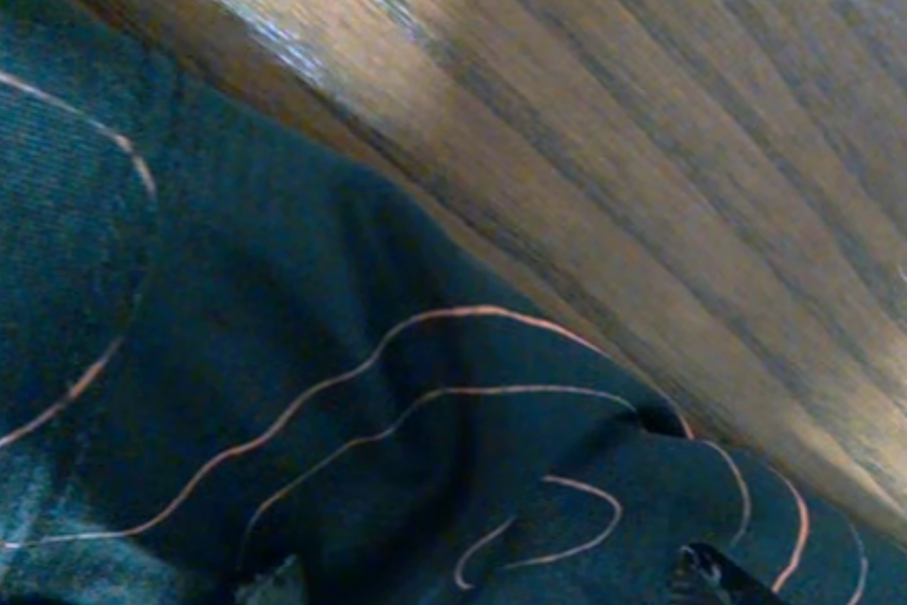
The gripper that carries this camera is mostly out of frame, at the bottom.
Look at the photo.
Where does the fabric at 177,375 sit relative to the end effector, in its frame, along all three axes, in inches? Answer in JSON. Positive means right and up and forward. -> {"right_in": -1.3, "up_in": 1.4, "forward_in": -0.2}
